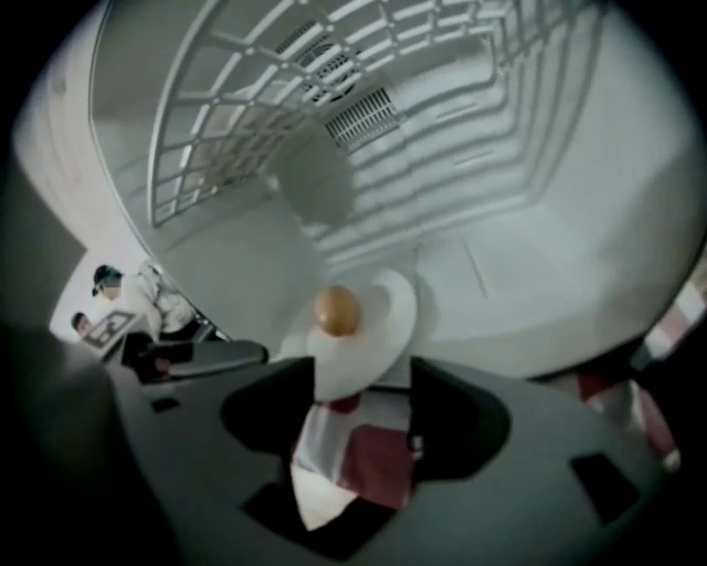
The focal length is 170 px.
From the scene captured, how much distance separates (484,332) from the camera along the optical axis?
0.320ft

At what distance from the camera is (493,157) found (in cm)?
14.1

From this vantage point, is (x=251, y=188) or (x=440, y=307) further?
(x=251, y=188)

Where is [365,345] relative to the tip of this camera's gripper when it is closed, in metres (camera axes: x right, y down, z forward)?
(0.013, 0.005, 0.034)

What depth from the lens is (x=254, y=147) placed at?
0.438 feet

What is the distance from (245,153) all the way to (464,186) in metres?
0.26

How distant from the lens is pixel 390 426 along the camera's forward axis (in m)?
0.12

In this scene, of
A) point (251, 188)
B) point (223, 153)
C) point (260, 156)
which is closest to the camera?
point (223, 153)

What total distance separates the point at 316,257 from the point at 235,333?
17.8 cm

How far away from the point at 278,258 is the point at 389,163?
19.8cm

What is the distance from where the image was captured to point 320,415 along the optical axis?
0.513 feet

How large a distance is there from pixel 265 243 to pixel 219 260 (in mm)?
69

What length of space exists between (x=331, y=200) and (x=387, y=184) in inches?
3.37

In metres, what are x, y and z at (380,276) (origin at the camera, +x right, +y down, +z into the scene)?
(0.025, -0.003, 0.182)

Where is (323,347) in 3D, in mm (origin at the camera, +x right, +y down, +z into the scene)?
(-36, 70, 163)

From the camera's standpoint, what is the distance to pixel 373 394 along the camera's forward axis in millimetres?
151

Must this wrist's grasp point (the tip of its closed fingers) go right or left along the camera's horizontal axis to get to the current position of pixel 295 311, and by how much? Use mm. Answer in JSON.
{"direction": "left", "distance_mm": 83}

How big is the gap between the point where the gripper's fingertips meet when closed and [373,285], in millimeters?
90

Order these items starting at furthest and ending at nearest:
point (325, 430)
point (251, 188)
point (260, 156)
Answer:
point (251, 188) > point (260, 156) > point (325, 430)

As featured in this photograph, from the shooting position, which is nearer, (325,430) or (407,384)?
(407,384)

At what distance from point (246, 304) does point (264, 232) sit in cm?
10.2

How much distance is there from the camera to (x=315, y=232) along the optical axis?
280mm

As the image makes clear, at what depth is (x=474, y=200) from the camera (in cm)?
18.3

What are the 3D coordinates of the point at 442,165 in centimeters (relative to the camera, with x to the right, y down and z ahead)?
(10.5, -14.1, 17.0)

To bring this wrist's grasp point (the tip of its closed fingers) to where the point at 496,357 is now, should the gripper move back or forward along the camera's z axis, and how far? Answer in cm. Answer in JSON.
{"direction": "back", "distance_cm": 2.4}

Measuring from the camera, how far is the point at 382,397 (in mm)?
144
